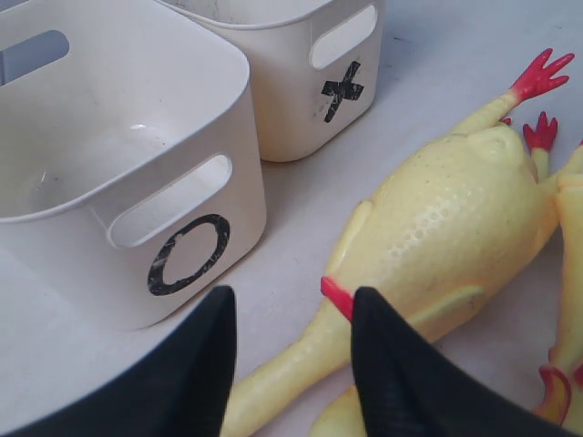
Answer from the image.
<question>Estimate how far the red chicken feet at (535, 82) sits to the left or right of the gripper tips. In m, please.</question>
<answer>right: 0.160m</answer>
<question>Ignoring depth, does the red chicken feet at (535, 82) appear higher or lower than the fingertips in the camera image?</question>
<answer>higher</answer>
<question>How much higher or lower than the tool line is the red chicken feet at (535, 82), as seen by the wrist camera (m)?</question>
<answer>up: 0.039m</answer>
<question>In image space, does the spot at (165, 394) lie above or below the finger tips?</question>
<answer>below</answer>
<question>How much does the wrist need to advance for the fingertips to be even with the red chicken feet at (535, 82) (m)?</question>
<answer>0.206m</answer>
